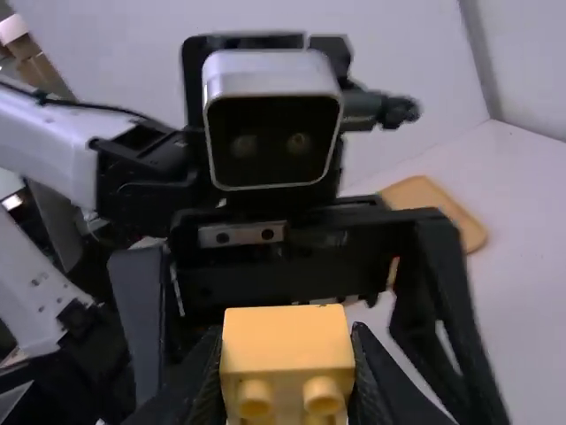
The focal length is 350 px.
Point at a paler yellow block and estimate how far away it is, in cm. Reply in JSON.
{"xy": [287, 363], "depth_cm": 8.0}
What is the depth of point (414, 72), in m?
0.72
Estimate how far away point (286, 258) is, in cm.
15.1
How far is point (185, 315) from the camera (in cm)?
15.7
